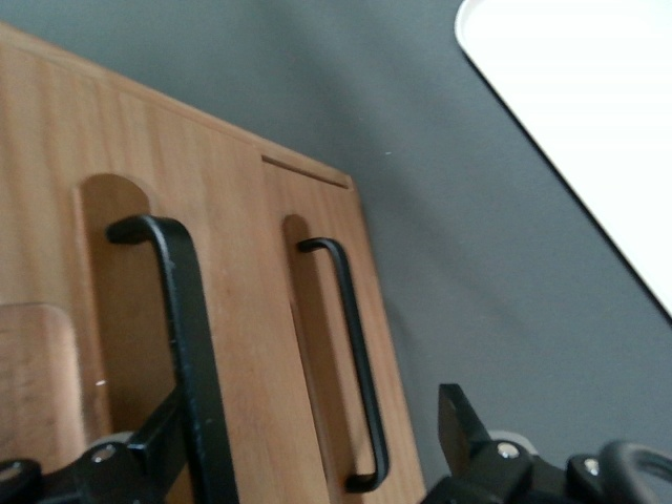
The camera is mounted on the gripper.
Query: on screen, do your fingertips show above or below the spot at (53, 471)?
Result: above
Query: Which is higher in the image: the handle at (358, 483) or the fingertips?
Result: the fingertips
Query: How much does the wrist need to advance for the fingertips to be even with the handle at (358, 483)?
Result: 0.088 meters
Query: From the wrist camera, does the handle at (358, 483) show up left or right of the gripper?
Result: right
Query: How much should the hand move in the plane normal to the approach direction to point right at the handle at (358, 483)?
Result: 0.021 meters right; 0.106 meters down
